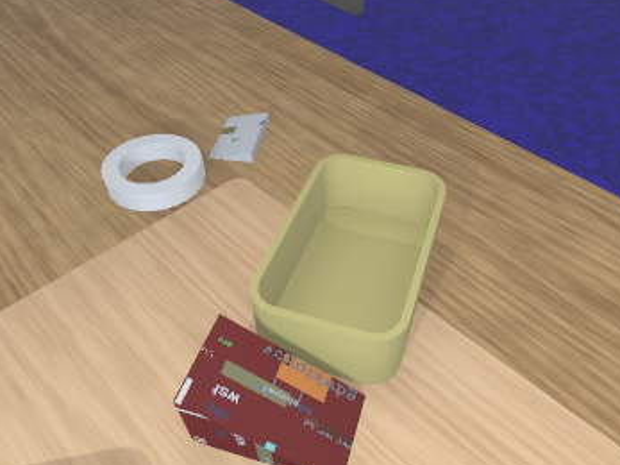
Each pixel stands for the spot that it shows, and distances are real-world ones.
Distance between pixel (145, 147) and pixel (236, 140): 110 mm
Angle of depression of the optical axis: 45 deg
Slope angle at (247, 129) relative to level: 13 deg
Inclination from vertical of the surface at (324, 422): 60 deg
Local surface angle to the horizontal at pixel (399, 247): 0 deg
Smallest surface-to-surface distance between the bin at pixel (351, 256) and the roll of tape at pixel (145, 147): 145 mm
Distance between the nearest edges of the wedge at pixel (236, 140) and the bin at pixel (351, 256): 121 mm
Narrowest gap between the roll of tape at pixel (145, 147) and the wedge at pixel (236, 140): 11 mm
